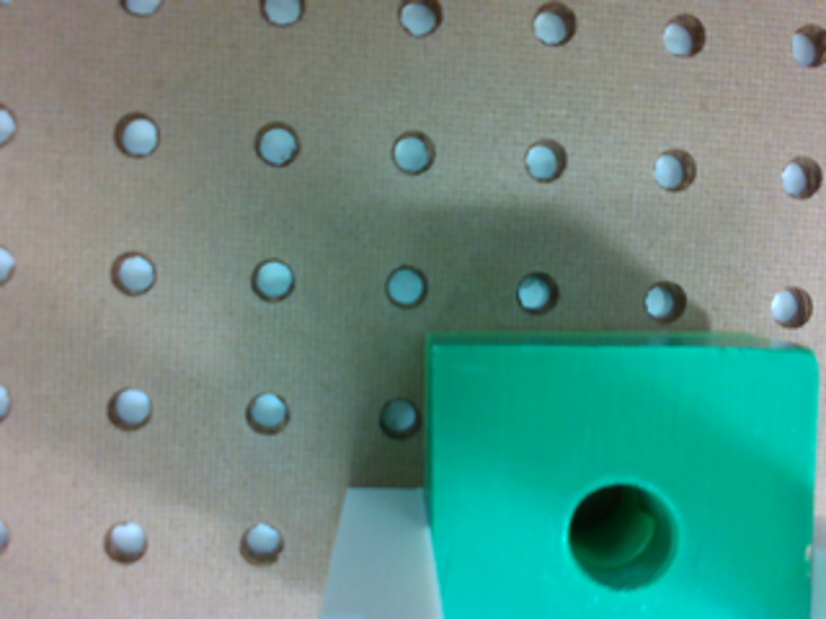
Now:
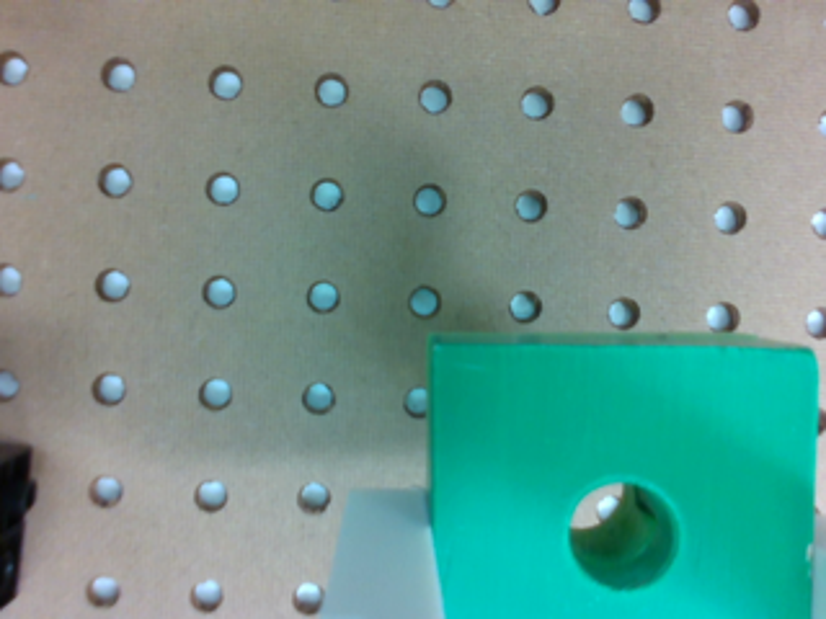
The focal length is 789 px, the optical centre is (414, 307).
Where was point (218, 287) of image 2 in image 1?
[132, 267]
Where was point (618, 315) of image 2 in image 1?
[656, 305]
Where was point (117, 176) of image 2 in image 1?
[0, 121]
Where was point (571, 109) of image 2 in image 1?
[599, 32]
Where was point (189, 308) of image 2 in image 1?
[94, 295]
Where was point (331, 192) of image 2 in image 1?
[283, 140]
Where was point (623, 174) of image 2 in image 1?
[665, 119]
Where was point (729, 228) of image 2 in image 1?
[798, 191]
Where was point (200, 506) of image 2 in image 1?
[111, 556]
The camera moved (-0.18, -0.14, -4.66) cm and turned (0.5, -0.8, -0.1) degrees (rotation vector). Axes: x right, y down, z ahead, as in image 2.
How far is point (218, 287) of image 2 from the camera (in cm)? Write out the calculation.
Match in image 1: (132, 267)
Lens distortion: small
Corrected for the turn = (132, 267) rotated by (-0.5, 0.8, 0.1) degrees = (145, 274)
Parallax in x = 145 − 218 = -73 px
Pixels from centre = 145 − 414 = -269 px
Depth = (focal length × move right − pixels from centre × move ahead) ÷ parallax = (789 × (-0.18) − (-269) × (-4.66)) ÷ (-73) = (-142.02 − 1253.54) ÷ (-73) = -1395.56 ÷ (-73) = 19.1 cm
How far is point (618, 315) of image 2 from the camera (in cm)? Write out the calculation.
Match in image 1: (656, 305)
Lens distortion: small
Corrected for the turn = (656, 305) rotated by (-0.5, 0.8, 0.1) degrees = (668, 312)
Parallax in x = 668 − 618 = 50 px
Pixels from centre = 668 − 414 = 254 px
Depth = (focal length × move right − pixels from centre × move ahead) ÷ parallax = (789 × (-0.18) − 254 × (-4.66)) ÷ 50 = (-142.02 − (-1183.64)) ÷ 50 = 1041.62 ÷ 50 = 20.8 cm
